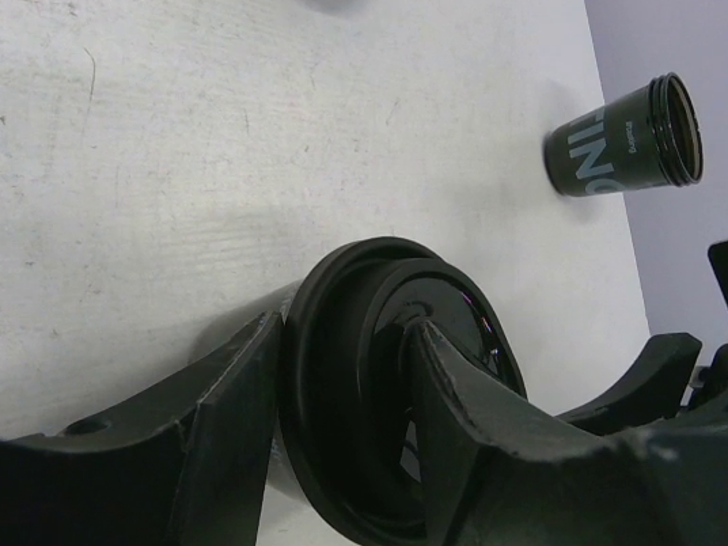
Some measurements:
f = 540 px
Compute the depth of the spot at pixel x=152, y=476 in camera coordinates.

Relative to the camera, the spot at pixel x=152, y=476 sits at a depth of 6.1 cm.

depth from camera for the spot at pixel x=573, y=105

From where the picture was taken, the spot at pixel x=573, y=105 is about 53.7 cm away.

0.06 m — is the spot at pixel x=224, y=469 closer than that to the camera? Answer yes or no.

No.

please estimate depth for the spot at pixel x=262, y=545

From the viewpoint of this photo, the spot at pixel x=262, y=545 is 22.4 cm away.

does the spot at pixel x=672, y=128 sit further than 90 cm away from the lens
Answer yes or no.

No.

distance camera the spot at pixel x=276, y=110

The camera is separated from the spot at pixel x=276, y=110 by 26.2 cm.

